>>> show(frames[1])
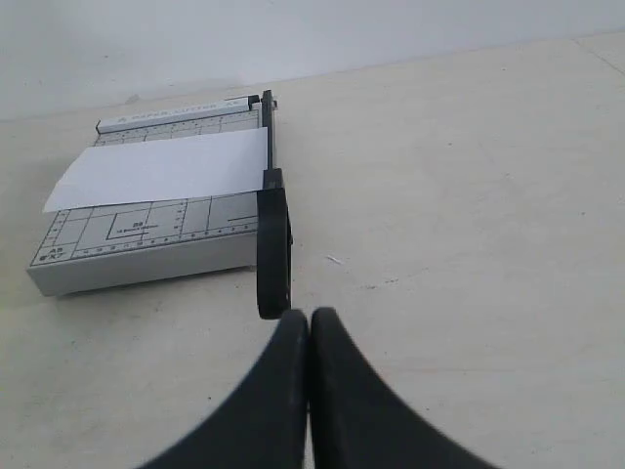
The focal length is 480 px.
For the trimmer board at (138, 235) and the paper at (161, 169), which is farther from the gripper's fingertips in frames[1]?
The paper
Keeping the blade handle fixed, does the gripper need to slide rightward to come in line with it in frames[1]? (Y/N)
N
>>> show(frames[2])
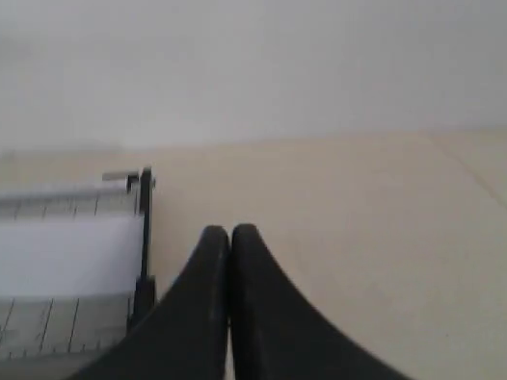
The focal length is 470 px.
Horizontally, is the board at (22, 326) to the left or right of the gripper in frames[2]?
Left
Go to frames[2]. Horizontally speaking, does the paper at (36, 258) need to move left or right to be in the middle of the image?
Right
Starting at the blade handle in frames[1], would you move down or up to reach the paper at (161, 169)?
Up
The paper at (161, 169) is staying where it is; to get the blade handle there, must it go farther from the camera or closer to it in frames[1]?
Farther
